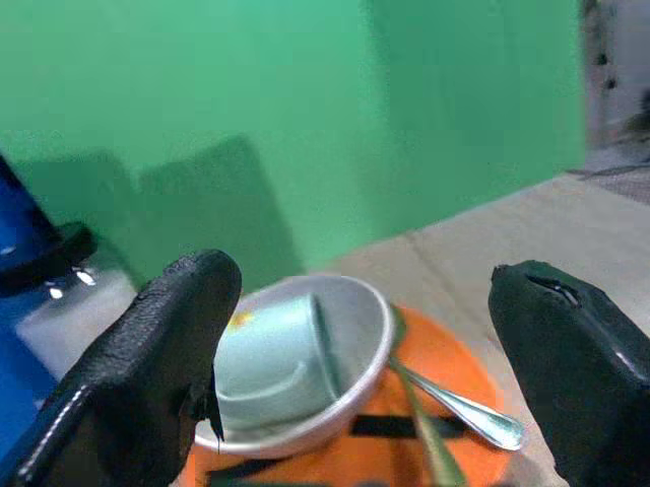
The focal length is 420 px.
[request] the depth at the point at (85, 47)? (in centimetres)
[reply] 36.1 centimetres.
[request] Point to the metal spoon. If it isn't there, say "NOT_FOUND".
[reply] (461, 412)
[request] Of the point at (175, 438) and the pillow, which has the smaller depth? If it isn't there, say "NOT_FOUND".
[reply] NOT_FOUND
